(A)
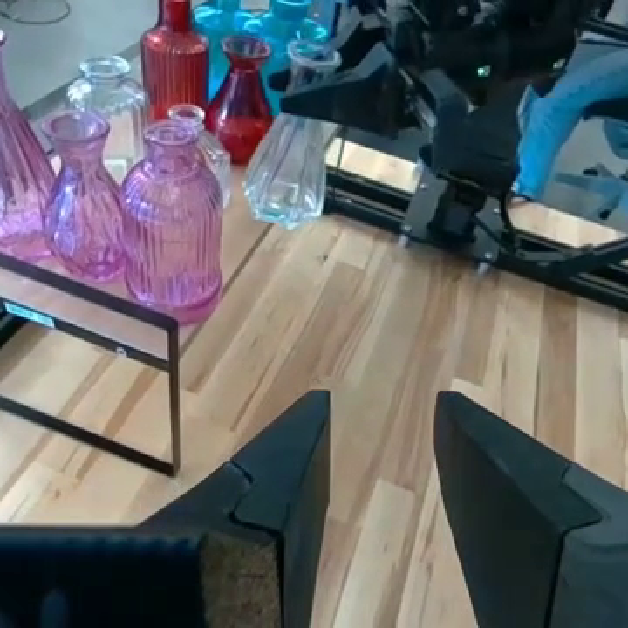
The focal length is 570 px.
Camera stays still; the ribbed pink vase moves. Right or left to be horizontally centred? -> Right
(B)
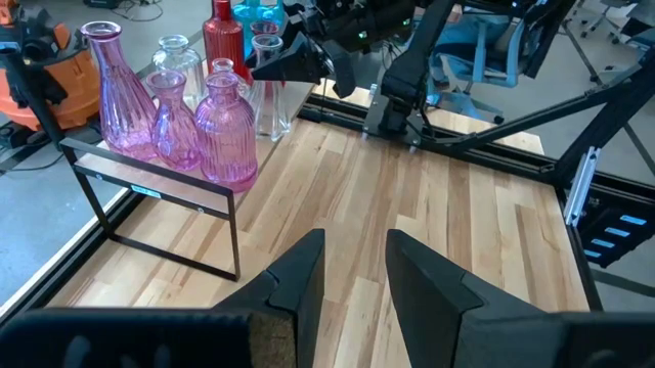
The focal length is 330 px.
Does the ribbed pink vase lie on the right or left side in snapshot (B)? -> Left
